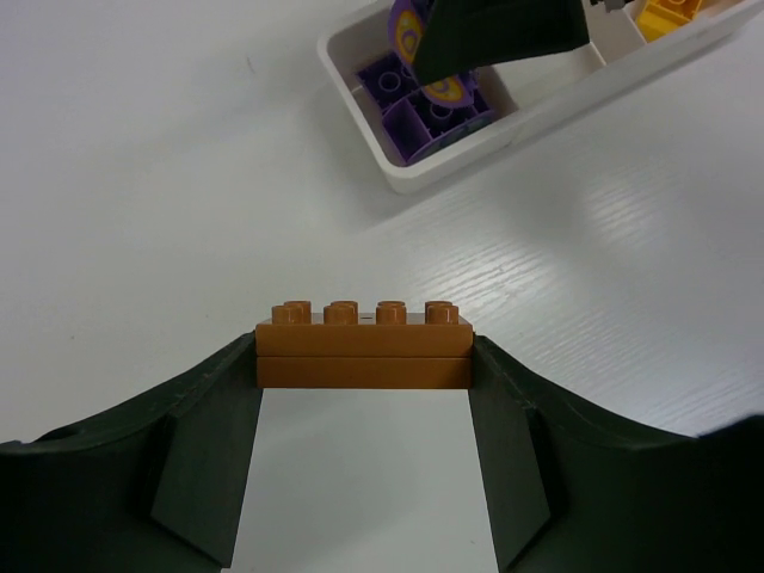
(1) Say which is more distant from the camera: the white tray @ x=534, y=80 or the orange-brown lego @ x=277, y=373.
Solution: white tray
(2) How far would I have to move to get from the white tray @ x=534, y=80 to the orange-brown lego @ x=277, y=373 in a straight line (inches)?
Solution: 10.7
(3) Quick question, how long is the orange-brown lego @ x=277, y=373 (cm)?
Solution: 6.2
